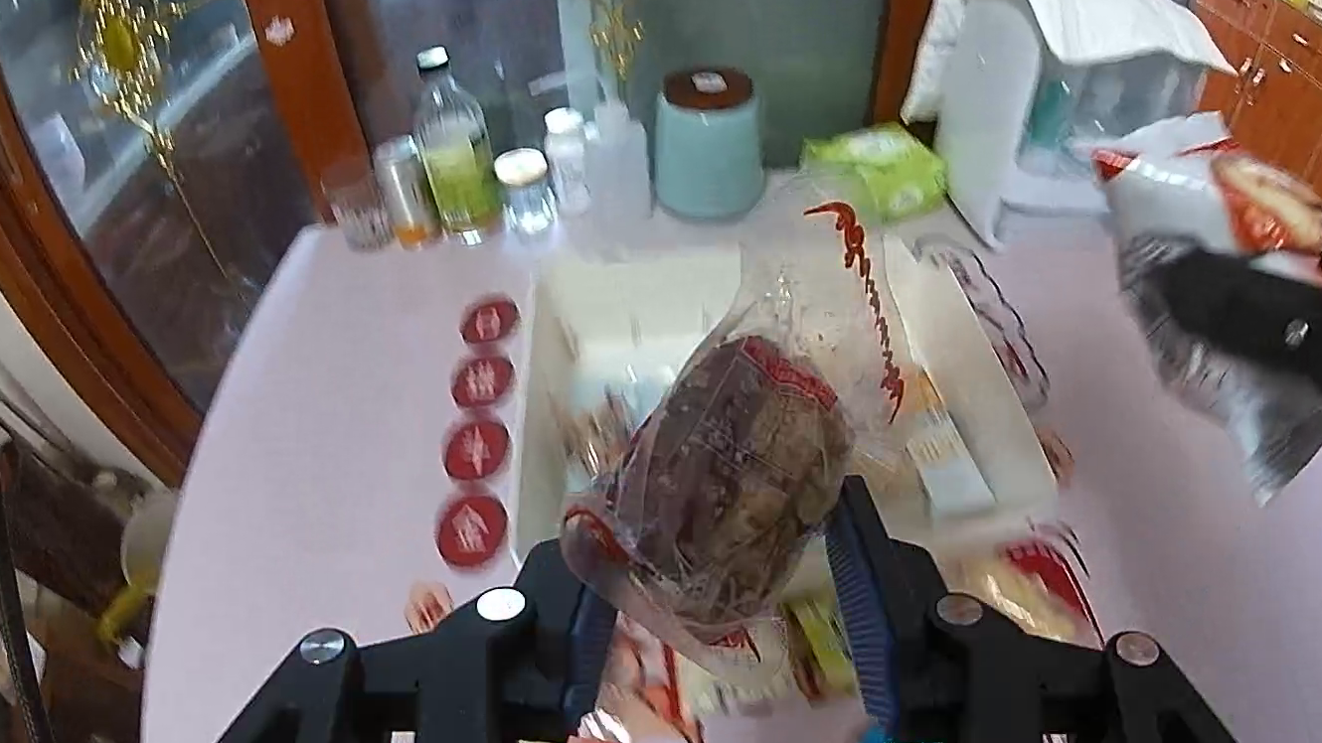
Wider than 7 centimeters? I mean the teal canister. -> yes
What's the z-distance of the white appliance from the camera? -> ~43.2 centimeters
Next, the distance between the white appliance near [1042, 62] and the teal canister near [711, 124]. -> ~30.7 centimeters
